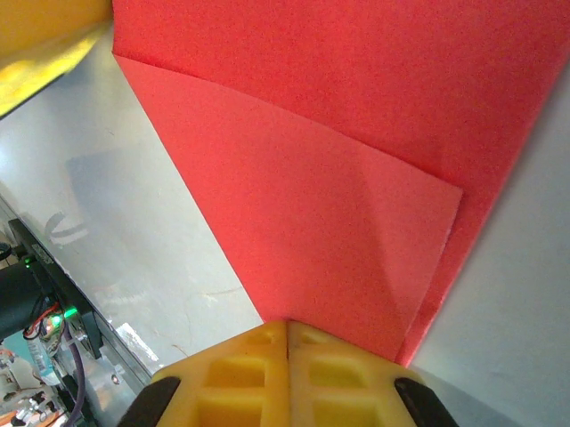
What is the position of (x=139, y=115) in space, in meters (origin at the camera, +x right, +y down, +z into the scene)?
(-0.044, -0.030, 0.108)

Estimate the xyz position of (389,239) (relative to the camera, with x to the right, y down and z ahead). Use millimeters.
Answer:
(19, 5, 62)

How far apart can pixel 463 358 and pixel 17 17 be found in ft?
0.371

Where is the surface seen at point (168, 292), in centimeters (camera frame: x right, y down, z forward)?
(-4.9, 3.4, 14.9)

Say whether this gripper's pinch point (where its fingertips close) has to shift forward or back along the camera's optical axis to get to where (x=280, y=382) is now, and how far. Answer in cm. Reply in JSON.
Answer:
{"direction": "back", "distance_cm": 3.2}

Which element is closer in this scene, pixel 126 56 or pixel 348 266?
pixel 348 266

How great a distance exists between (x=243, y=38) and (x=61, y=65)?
6.4 cm

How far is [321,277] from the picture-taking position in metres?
0.078

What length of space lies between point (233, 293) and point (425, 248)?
2.63 inches

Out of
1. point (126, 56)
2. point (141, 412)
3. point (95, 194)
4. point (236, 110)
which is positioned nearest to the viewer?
point (141, 412)

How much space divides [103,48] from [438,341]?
12.0 cm

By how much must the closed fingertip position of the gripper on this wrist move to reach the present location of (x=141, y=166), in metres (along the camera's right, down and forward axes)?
(-0.050, -0.050, 0.027)

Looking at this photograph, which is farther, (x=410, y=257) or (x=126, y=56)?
(x=126, y=56)

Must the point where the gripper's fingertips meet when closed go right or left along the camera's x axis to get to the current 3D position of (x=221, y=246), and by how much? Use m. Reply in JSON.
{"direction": "left", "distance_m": 0.019}

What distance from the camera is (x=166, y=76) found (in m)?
0.089

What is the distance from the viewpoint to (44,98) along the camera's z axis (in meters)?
0.167

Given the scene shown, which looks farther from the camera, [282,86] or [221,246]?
[221,246]

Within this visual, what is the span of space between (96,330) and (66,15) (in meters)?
0.295

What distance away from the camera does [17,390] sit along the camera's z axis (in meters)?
1.097

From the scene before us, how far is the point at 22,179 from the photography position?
0.937 feet

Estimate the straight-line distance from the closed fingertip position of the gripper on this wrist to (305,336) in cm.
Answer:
1.3

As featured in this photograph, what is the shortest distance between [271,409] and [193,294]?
8.2 centimetres

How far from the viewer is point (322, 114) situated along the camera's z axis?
0.204 ft

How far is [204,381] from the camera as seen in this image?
6.4cm

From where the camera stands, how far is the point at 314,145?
2.59 inches

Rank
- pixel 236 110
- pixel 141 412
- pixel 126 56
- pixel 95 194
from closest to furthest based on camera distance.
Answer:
pixel 141 412 < pixel 236 110 < pixel 126 56 < pixel 95 194

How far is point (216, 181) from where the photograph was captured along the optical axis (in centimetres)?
9.2
